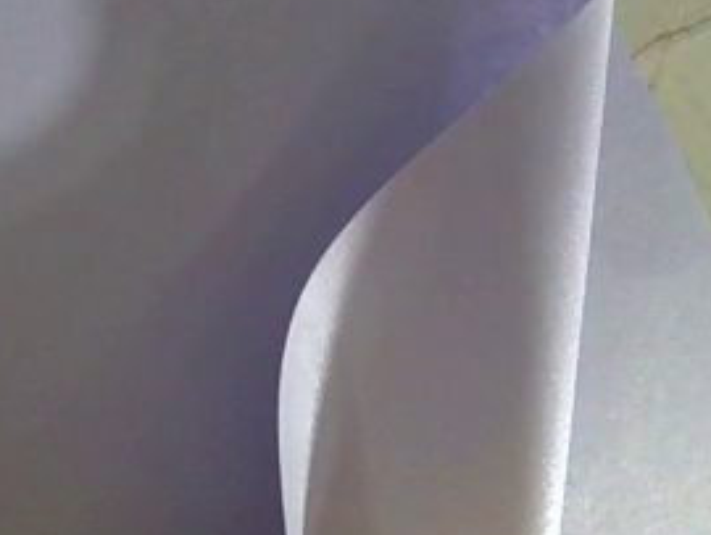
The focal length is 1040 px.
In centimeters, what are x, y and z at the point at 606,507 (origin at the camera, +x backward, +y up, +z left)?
(-11.7, -2.7, -2.8)

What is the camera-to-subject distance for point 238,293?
3.54 inches

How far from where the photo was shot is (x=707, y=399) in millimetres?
126

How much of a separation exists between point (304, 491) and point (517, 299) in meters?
0.030

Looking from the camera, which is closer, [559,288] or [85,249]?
[85,249]

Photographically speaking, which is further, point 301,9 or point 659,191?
point 659,191

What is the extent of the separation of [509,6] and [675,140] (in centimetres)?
2.8

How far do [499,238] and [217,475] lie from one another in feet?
0.123

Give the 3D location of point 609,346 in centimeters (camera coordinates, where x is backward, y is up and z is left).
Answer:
(-11.6, -0.9, -2.8)

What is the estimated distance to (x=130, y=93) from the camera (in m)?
0.084

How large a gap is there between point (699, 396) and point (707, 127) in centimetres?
3.2

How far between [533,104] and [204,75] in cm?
3.7

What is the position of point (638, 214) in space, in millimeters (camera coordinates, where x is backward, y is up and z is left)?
(-118, 6, -32)

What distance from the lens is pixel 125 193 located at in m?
0.084

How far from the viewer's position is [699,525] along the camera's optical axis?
0.415 feet

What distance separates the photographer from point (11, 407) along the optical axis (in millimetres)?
79

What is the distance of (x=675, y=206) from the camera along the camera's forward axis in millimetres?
121

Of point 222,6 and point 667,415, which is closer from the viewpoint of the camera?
point 222,6

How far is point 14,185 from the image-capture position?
0.258 feet

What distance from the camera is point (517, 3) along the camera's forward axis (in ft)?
0.349
